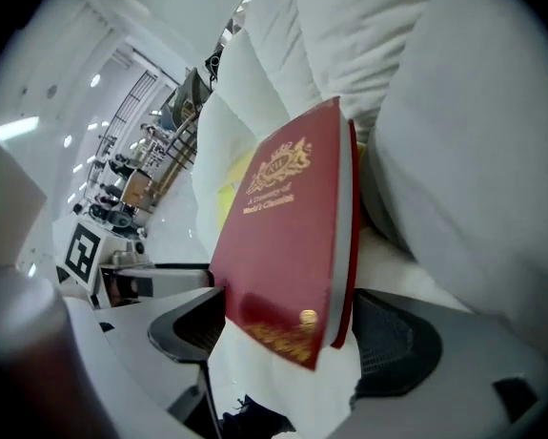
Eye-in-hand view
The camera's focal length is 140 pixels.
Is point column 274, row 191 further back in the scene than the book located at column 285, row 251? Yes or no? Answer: Yes
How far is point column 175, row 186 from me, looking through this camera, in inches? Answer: About 79.4 in
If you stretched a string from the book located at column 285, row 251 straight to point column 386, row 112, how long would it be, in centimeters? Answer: About 17.1 cm
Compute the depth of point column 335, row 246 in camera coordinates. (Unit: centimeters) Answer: About 6.9 cm
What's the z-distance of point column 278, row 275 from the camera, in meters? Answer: About 0.086 m
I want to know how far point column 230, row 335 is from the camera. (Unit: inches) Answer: About 10.5 in
